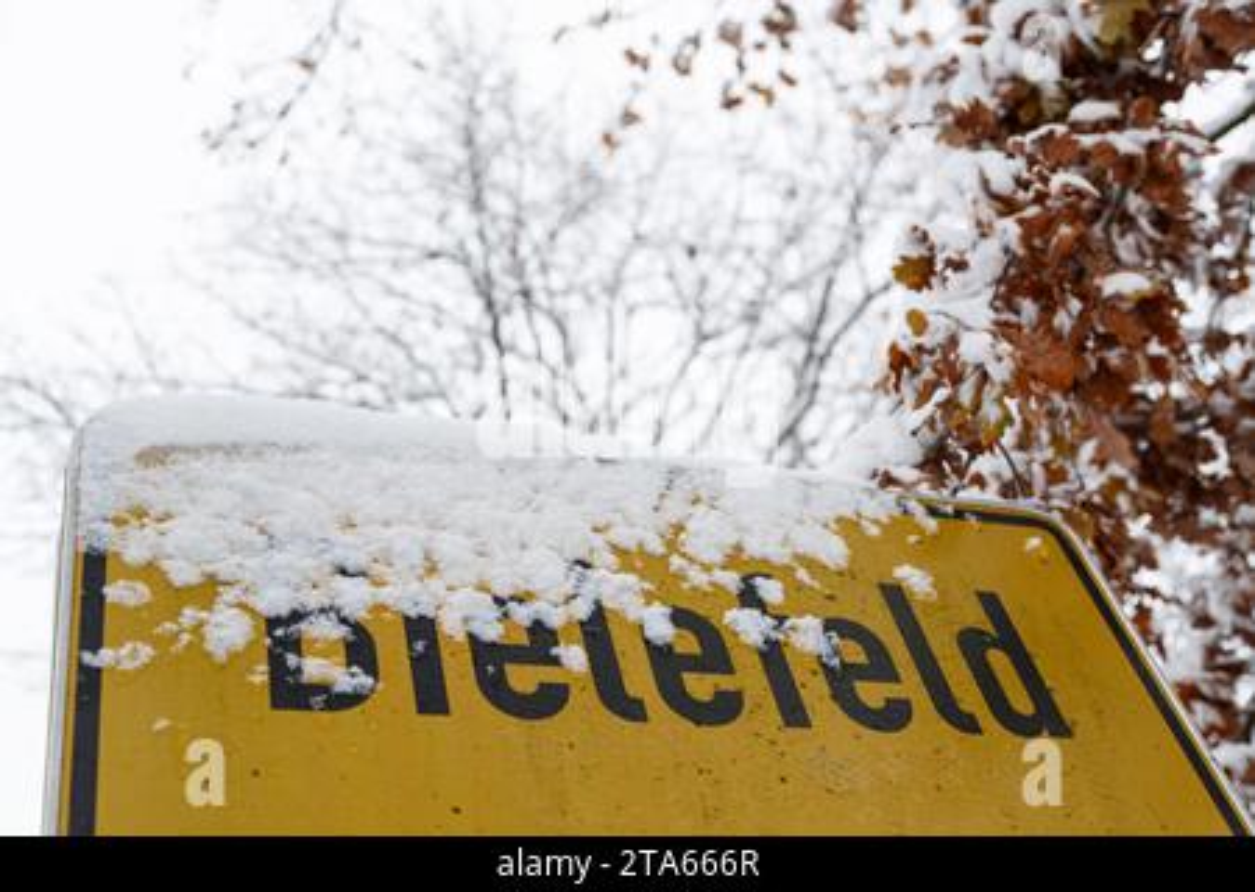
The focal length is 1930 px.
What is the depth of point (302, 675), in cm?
160.8
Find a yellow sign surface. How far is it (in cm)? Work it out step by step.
Location: (662, 714)
Edges: (59, 731), (1172, 698)
Span in the image = √((1172 - 59)² + (731 - 698)²) = 1113 px
Actual span ≈ 97.0 cm
Depth = focal length × actual span / span in the image = 1930 × 97.0 / 1113 = 168.2 cm
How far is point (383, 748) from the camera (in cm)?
157.5
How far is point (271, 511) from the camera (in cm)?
173.6
